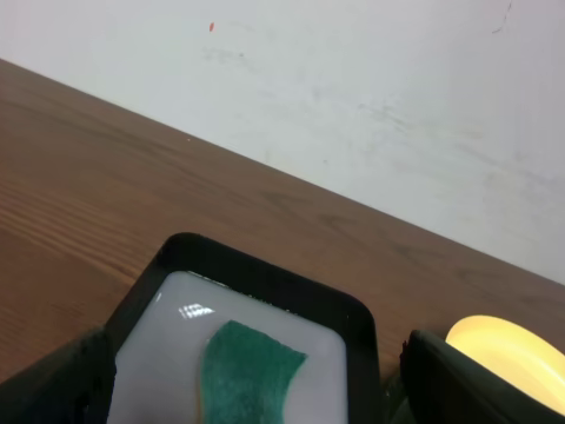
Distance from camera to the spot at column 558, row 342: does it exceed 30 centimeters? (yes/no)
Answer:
yes
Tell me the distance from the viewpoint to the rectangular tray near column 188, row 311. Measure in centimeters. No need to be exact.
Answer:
about 31 centimeters
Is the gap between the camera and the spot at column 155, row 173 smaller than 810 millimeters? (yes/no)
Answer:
yes
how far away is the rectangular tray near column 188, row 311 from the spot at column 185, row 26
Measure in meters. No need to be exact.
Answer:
about 0.41 meters
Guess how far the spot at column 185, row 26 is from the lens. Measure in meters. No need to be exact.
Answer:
about 0.53 meters
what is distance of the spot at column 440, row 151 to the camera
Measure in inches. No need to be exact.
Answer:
about 22 inches
